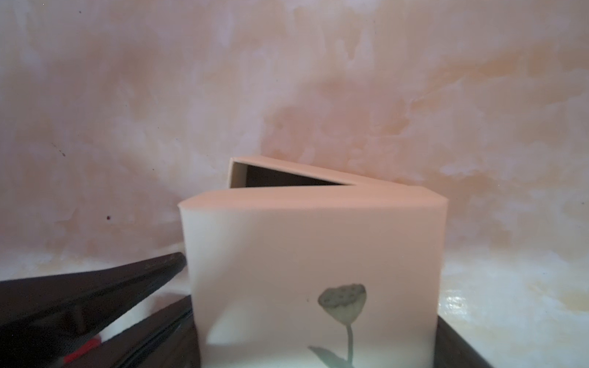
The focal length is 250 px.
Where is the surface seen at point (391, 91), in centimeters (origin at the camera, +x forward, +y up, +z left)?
(12.4, 4.4, -5.0)

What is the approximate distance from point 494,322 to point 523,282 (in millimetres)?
25

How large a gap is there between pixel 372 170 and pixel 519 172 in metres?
0.068

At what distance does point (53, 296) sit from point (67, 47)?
157mm

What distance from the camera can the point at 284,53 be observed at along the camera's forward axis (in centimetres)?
13.8

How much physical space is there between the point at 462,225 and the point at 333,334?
9.0 centimetres

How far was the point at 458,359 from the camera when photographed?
71 millimetres

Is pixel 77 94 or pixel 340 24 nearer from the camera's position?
pixel 340 24

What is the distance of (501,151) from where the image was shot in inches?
4.42

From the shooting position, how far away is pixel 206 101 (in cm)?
15.4

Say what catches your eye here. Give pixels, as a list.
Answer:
- cream lid (301,244)

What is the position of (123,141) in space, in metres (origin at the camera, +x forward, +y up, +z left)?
(0.175, 0.026, 0.115)

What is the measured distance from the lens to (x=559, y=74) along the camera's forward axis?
10.3 cm

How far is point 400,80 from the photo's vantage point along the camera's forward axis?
0.122 m

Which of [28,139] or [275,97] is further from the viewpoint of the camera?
[28,139]

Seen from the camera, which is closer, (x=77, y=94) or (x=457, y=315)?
(x=457, y=315)

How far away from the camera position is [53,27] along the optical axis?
7.13 inches

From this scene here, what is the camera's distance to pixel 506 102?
0.110 m
